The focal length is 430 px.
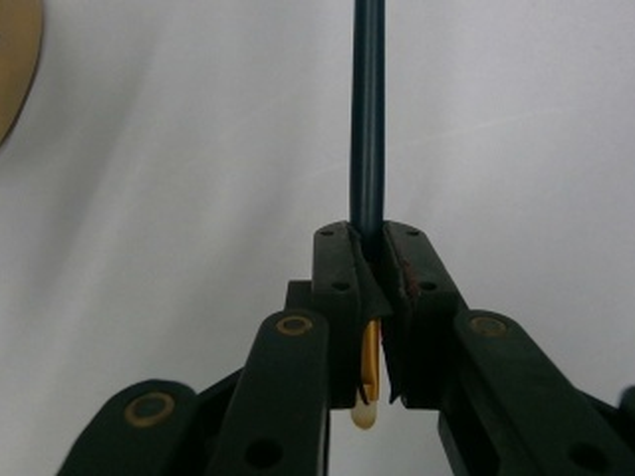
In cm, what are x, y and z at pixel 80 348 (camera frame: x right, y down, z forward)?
(-8.7, 4.1, 15.9)

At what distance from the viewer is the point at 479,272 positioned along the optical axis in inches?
6.28

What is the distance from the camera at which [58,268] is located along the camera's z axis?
15.6 centimetres

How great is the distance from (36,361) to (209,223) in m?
0.08

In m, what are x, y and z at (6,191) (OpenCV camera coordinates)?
(-0.109, -0.016, 0.152)

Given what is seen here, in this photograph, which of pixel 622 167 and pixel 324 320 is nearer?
pixel 324 320

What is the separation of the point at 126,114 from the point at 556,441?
153 millimetres

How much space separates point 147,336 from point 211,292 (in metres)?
0.03

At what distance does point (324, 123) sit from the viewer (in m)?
0.15

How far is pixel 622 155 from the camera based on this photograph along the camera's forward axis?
0.509 feet

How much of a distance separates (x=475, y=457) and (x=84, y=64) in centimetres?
16.1

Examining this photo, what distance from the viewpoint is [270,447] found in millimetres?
51

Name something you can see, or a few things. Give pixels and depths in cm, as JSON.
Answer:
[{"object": "thin dark stick", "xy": [366, 110], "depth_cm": 9.9}]

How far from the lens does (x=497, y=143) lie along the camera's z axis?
154 mm

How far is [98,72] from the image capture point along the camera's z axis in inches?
5.81

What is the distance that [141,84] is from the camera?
0.487 feet

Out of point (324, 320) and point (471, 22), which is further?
point (471, 22)

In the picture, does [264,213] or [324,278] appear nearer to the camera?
[324,278]
